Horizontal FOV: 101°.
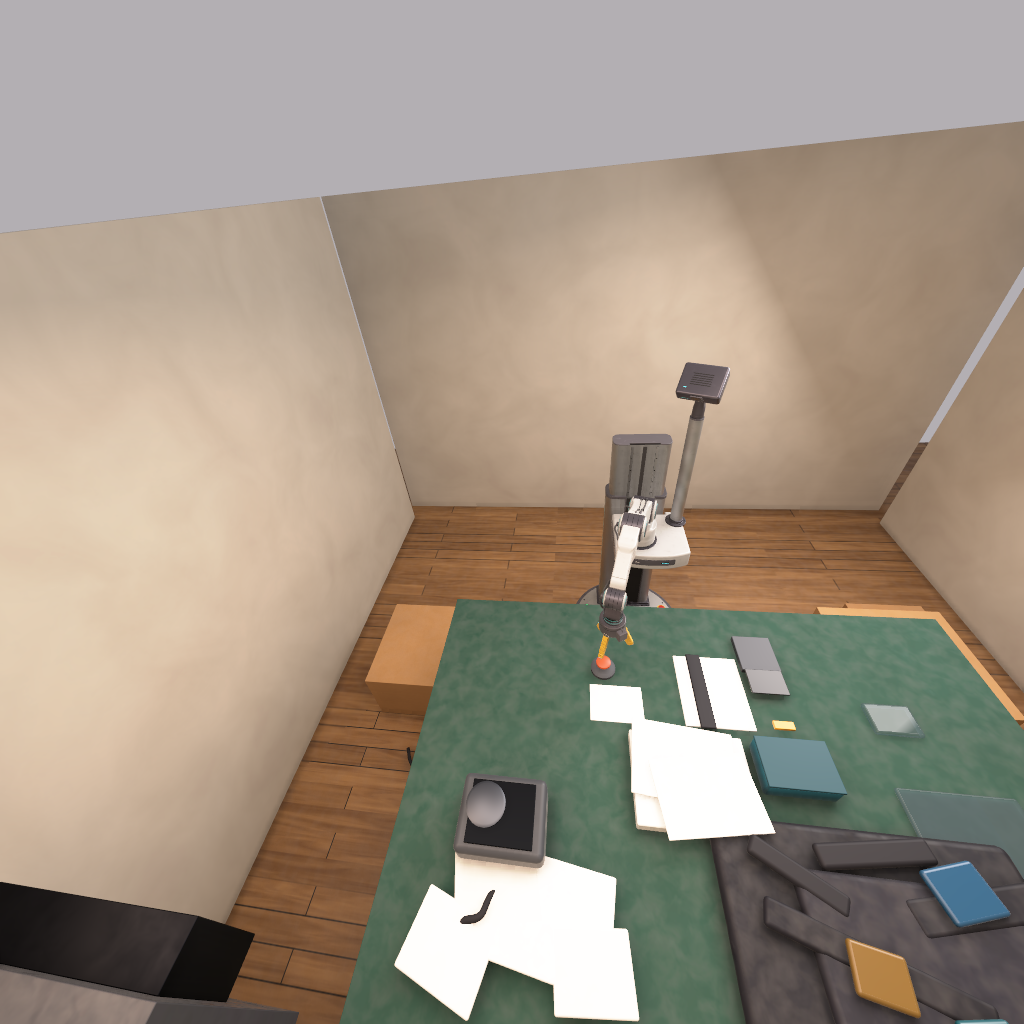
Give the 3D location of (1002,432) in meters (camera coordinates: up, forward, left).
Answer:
(0.416, 2.192, -2.566)

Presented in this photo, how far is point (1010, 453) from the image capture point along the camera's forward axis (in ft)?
7.055

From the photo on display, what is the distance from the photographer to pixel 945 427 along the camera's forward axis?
2.529 metres

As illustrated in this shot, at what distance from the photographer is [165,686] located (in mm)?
1402

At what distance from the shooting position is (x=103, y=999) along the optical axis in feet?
2.101

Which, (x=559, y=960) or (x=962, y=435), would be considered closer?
(x=559, y=960)

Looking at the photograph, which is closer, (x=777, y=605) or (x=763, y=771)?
(x=763, y=771)

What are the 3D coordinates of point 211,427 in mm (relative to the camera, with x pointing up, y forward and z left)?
(316, 1569, 1125)

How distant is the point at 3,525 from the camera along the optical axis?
1000 millimetres

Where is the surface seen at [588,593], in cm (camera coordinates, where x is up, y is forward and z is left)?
(-48.1, 247.4, -45.2)

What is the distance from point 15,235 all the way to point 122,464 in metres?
0.583

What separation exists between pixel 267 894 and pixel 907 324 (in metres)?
4.242

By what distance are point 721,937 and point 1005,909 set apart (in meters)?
0.622

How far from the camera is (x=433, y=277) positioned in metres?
2.528

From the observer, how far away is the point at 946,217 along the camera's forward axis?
2.078 meters

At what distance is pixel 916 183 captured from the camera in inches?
79.29

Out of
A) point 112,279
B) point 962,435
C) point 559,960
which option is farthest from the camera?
point 962,435

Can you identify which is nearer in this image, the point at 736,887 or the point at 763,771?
the point at 736,887

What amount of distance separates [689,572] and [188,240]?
3046 millimetres

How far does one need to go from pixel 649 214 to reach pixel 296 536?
8.082 ft

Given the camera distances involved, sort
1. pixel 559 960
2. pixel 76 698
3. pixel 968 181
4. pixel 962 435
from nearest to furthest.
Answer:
pixel 559 960
pixel 76 698
pixel 968 181
pixel 962 435

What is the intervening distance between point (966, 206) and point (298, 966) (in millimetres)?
4398

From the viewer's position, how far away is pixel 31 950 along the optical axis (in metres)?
0.765
